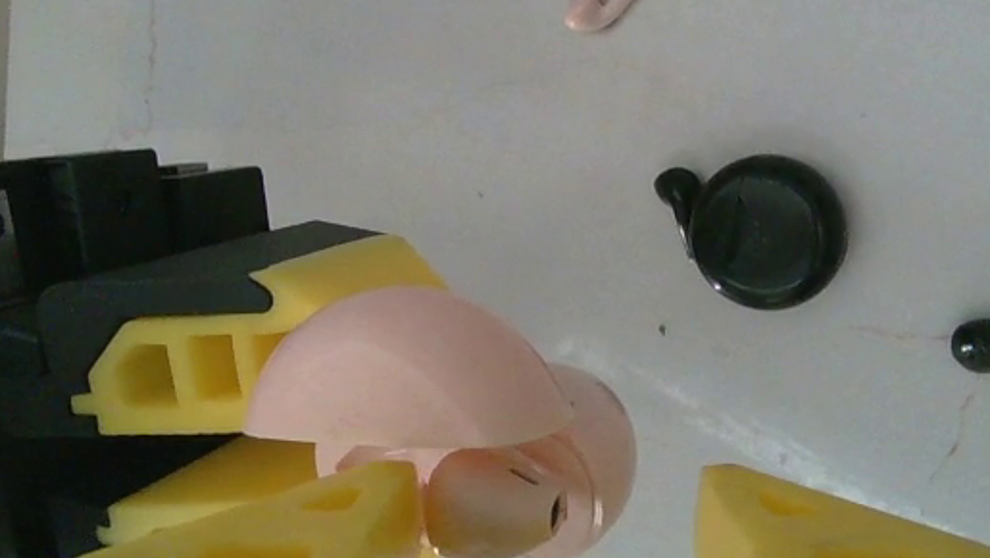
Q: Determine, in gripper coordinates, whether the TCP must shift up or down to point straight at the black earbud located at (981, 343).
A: In gripper coordinates, the vertical direction toward the black earbud located at (981, 343) is down.
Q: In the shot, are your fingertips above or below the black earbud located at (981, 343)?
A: In the shot, the fingertips are below the black earbud located at (981, 343).
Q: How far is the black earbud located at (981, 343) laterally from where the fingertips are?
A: Roughly 4.7 inches to the right for the black earbud located at (981, 343).
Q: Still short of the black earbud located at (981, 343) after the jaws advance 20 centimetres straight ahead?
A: No.
